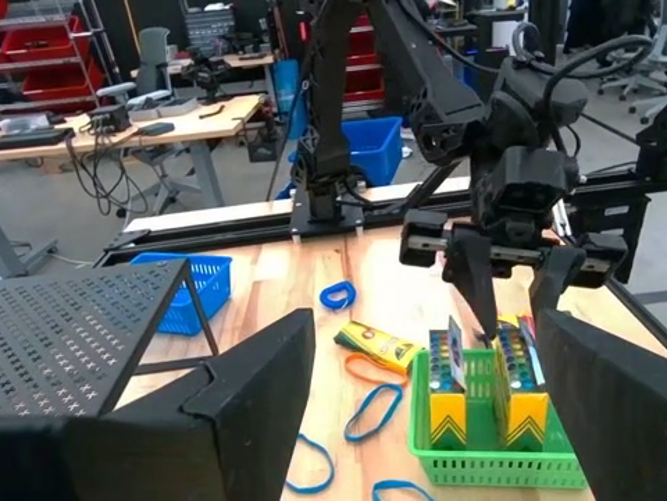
Compared with the jaws, the green basket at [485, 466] is off to the right.
In the gripper's forward direction, the gap from the tips to the green basket measures 7 in.
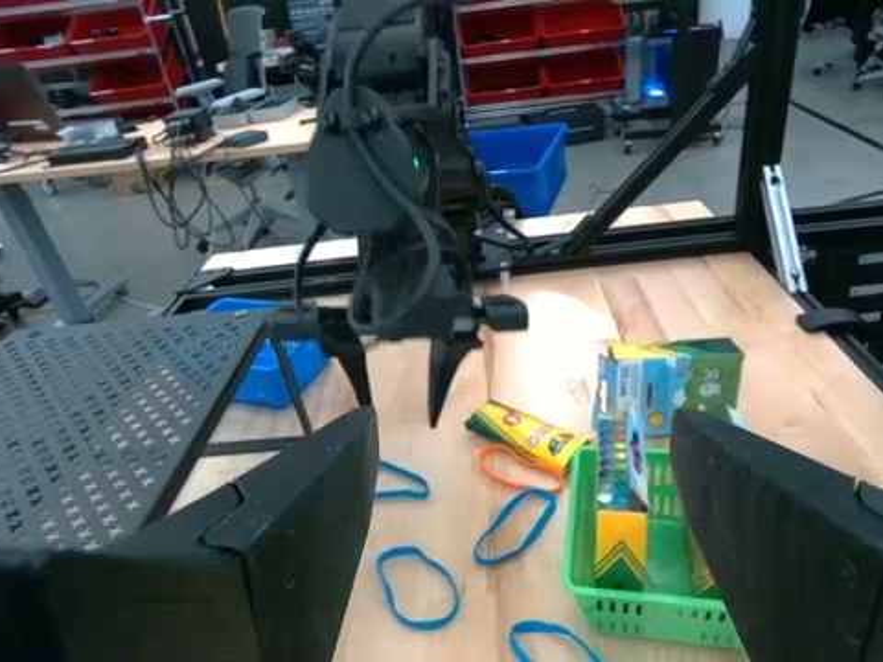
Compared with the jaws, the yellow crayon box at [547, 444] is off to the right.
In the gripper's forward direction, the gap from the tips to the green basket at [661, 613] measures 6 in.
